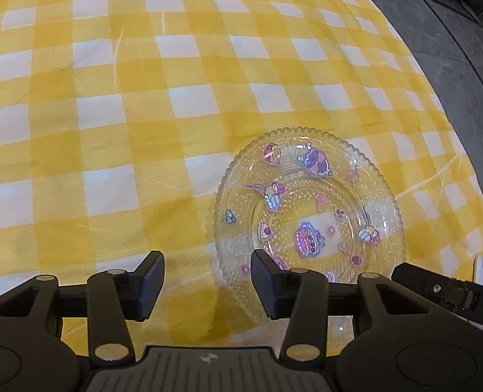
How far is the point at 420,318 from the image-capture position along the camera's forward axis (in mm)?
70

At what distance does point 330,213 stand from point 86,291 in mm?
181

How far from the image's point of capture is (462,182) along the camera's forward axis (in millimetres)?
315

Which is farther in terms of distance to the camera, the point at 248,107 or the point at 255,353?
the point at 248,107

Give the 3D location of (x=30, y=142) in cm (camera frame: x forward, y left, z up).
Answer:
(17.4, 13.3, 3.3)

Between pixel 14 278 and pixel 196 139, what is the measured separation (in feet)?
0.478

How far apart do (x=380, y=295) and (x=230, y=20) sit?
0.878 ft

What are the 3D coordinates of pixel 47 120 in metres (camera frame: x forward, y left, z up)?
(0.183, 0.127, 0.049)

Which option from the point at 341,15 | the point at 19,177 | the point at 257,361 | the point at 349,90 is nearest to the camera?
the point at 257,361

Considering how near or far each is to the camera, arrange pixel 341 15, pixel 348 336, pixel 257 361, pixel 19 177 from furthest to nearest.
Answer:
pixel 341 15
pixel 348 336
pixel 19 177
pixel 257 361

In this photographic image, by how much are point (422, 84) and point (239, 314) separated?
36.1cm

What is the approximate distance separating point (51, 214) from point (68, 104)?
7.7cm

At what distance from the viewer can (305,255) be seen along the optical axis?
21.3 cm

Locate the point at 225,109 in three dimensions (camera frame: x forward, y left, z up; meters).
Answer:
(0.232, 0.011, 0.063)

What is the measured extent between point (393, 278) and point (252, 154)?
0.133 meters

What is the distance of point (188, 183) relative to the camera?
203 mm

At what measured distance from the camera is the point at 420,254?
0.251 meters

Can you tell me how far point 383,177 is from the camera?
0.866ft

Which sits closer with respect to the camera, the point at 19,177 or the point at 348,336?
the point at 19,177

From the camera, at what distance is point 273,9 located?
0.299 metres

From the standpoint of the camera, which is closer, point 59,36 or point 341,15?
point 59,36

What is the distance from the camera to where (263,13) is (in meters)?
0.291

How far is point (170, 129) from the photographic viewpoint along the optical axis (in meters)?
0.212
